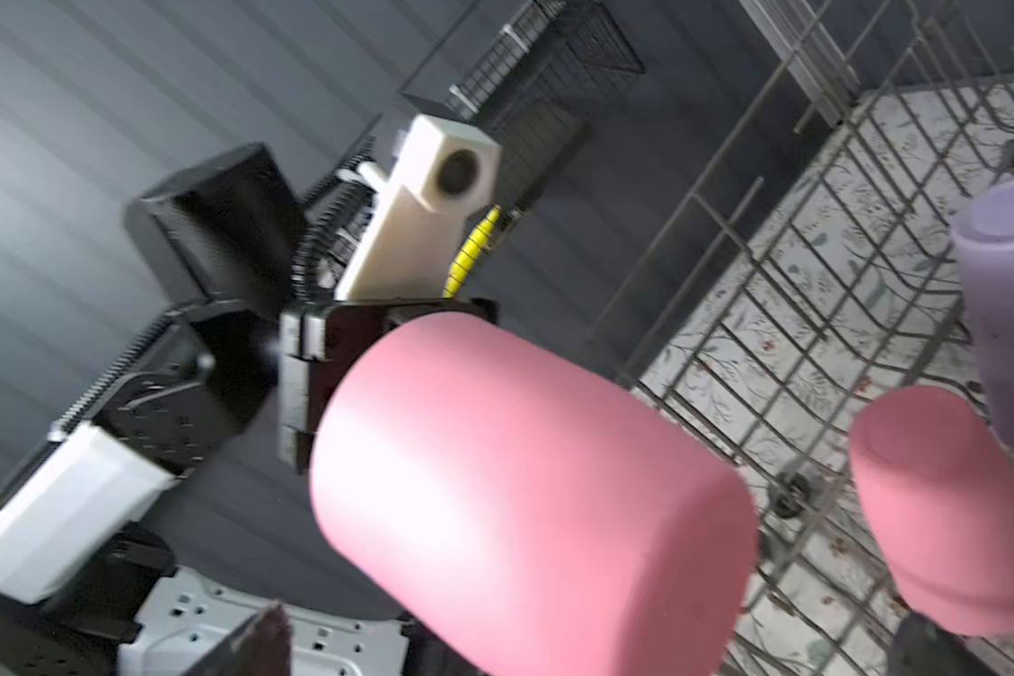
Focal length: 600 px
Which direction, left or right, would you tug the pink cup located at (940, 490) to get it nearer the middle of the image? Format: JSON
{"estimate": "left"}
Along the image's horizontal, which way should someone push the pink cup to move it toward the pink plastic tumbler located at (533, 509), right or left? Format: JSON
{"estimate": "left"}
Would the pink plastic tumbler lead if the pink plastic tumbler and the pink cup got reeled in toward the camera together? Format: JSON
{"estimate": "yes"}
